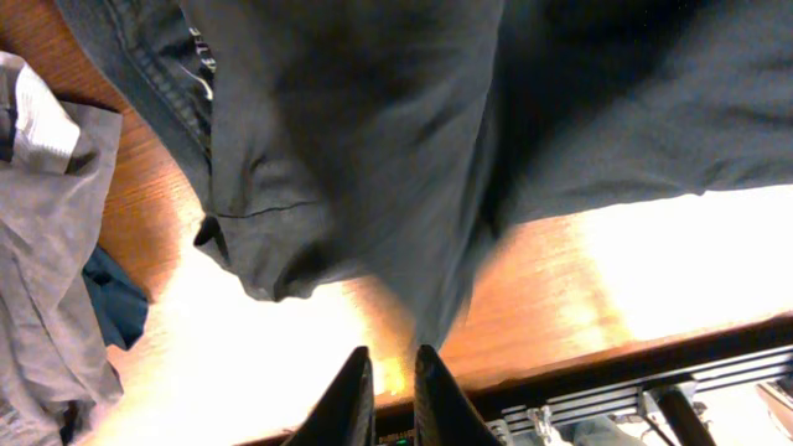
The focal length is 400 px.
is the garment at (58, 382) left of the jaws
Yes

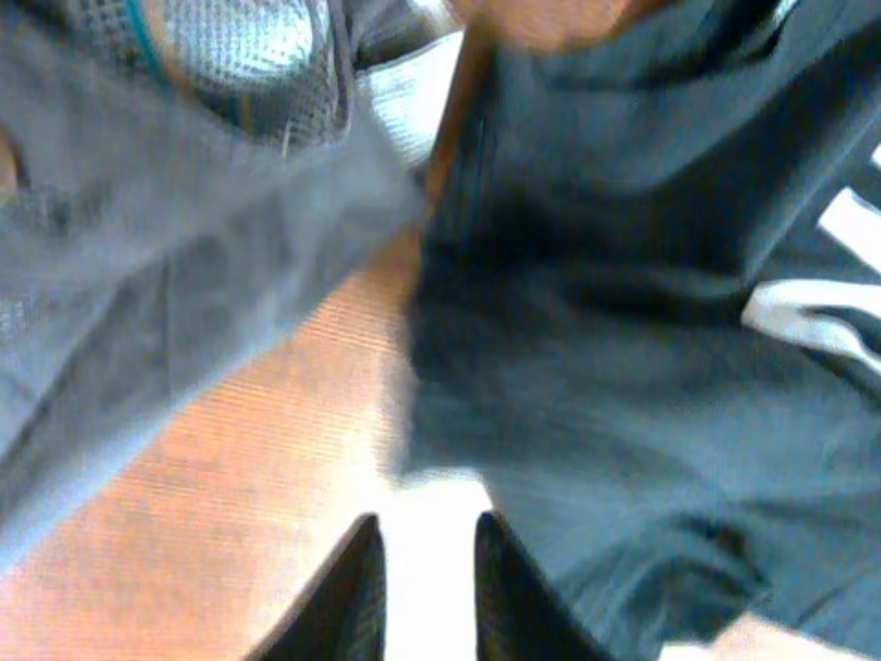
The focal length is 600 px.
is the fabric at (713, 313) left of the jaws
No

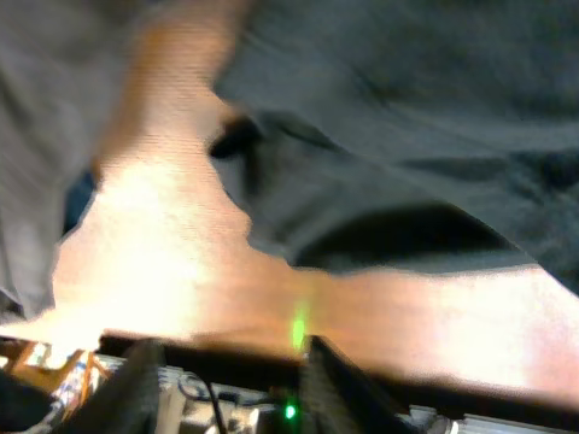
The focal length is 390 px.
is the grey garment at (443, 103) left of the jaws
No

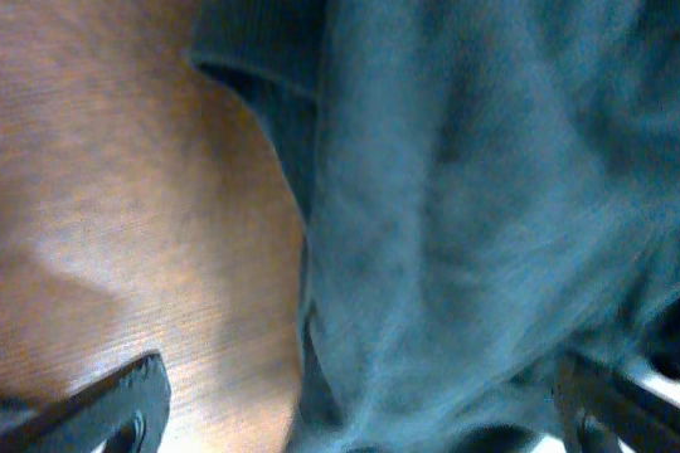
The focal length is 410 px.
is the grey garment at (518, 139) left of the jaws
No

